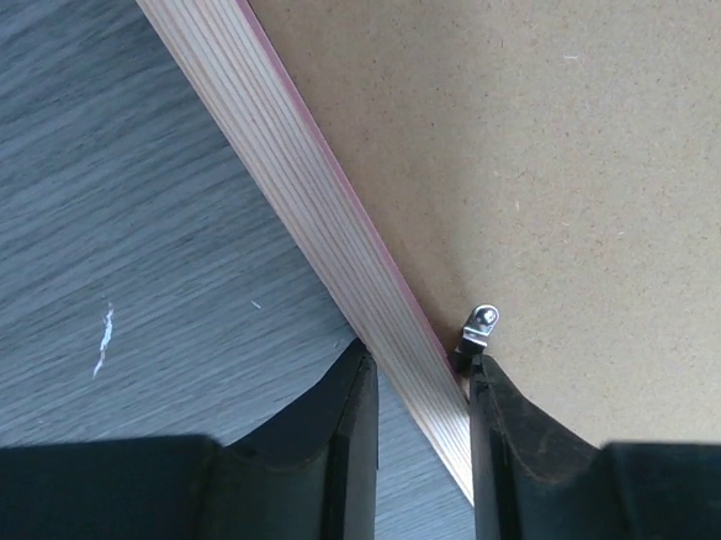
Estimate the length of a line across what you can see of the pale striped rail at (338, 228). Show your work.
True size ≈ 1.8 cm
Opposite edges: (303, 252), (365, 211)
Size in pixels = sqrt((365 - 303)^2 + (252 - 211)^2) = 74 px
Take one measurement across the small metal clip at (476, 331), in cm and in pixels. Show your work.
True size ≈ 2.3 cm
Opposite edges: (458, 374), (488, 304)
Size in pixels = sqrt((488 - 458)^2 + (374 - 304)^2) = 76 px
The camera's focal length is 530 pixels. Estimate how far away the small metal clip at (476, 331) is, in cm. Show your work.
Depth = focal length * true size / size in pixels = 530 * 2.3 / 76 = 16.0 cm
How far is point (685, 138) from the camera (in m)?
0.139
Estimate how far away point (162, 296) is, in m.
0.138
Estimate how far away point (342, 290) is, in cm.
13.5
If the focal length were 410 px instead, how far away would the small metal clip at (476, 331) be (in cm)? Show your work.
Depth = focal length * true size / size in pixels = 410 * 2.3 / 76 = 12.4 cm
